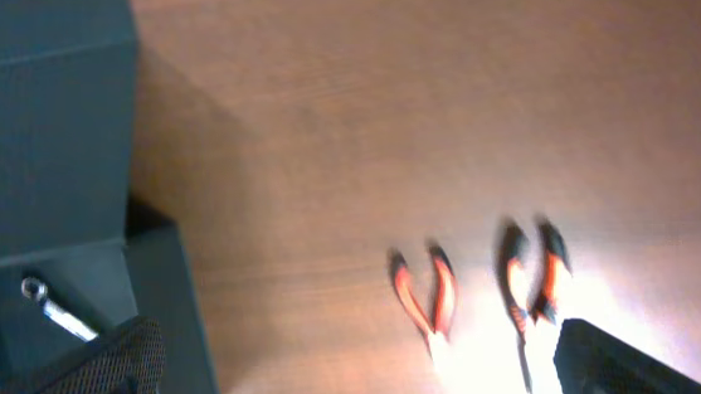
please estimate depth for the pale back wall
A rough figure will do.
I can't find the pale back wall in this picture.
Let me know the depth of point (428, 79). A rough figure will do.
roughly 14 inches
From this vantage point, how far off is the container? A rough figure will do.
roughly 13 inches
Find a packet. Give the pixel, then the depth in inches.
No packet in view, so I can't say.
